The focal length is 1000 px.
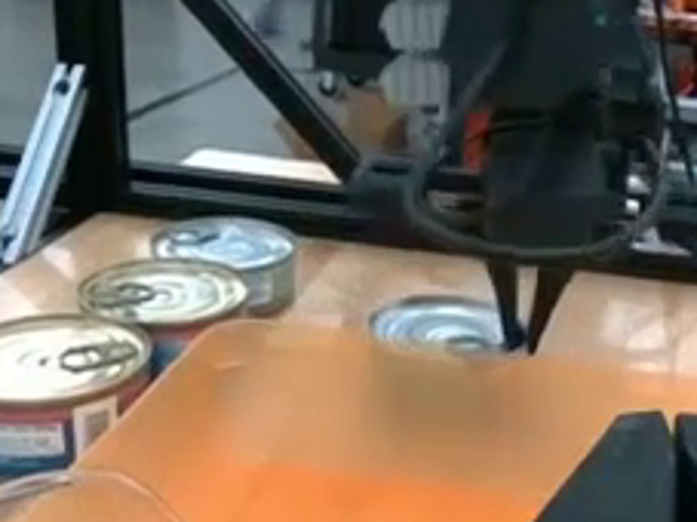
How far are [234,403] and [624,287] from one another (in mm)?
351

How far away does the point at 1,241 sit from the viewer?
25.87 inches

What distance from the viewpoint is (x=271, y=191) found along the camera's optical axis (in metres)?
0.74

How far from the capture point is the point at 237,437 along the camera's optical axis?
1.517ft

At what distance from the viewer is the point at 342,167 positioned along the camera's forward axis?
0.73 metres

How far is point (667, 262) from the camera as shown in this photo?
695mm

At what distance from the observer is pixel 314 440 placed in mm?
470

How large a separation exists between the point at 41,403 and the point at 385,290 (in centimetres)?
26.1

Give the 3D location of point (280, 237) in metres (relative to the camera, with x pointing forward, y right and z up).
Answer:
(0.641, -0.039, 0.014)

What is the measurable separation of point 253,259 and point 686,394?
11.09 inches

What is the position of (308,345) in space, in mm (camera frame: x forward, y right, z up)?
(467, -16, -39)

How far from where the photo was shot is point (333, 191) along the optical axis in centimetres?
74.7

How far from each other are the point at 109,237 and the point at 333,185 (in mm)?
159

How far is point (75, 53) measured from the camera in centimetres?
69.8

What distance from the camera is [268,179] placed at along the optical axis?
751mm

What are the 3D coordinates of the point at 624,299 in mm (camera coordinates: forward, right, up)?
(679, 194, -27)

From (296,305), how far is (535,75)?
282mm
